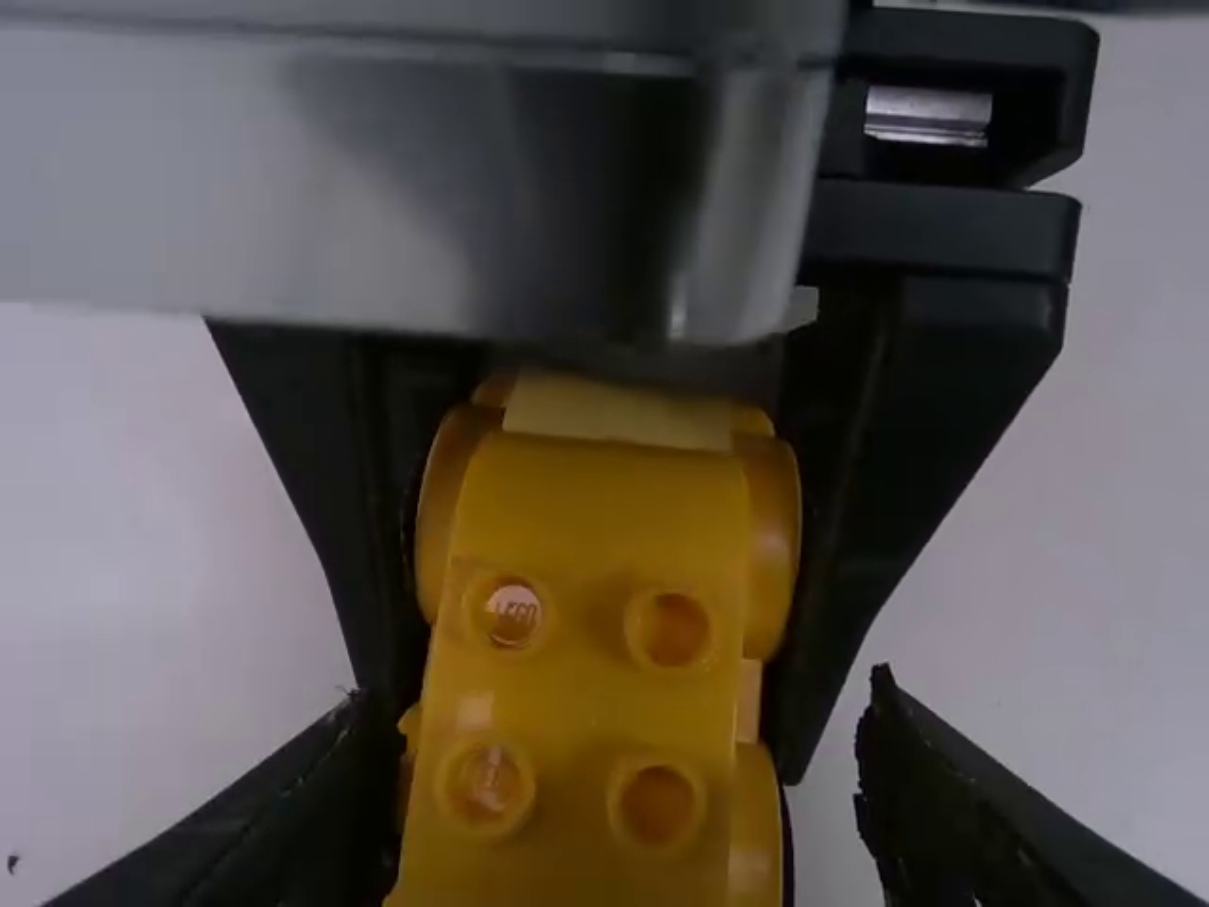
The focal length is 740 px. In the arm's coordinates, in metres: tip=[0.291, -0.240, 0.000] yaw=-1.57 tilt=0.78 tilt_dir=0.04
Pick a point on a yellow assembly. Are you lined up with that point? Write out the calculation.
Yellow assembly: at (588, 569)
Where the gripper would land if it went straight down: (624, 728)
Error right in the picture ≈ -0.003 m
Error up in the picture ≈ 0.017 m
Picture right, in the arm's axes = (cos(yaw), sin(yaw)) = (cos(-1.57), sin(-1.57)) = (0.001, -1.000)
Picture up, in the arm's axes = (-sin(yaw), cos(yaw)) = (1.000, 0.001)
Move = error right * picture right + error up * picture up = -0.003 * (0.001, -1.000) + 0.017 * (1.000, 0.001) = (0.017, 0.003) m
Goal = tip + move = (0.291, -0.240) + (0.017, 0.003) = (0.308, -0.237) m
Distance to move = sqrt(0.017^2 + 0.003^2) = 0.017 m
Lined up (within 0.02 m)? 0.017 < 0.02, so yes
